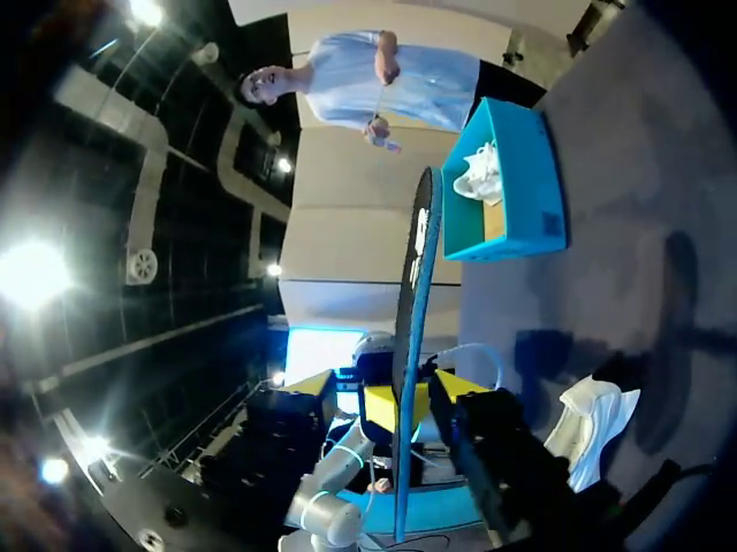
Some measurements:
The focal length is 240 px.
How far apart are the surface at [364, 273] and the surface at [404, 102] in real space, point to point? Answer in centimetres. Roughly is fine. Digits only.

129

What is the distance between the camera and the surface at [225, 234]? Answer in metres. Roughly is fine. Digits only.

3.37

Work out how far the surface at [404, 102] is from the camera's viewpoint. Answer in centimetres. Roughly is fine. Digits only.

77

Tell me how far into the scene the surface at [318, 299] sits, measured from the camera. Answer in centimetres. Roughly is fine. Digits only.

192

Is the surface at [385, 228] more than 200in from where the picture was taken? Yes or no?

No.

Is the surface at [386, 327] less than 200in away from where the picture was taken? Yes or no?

Yes.

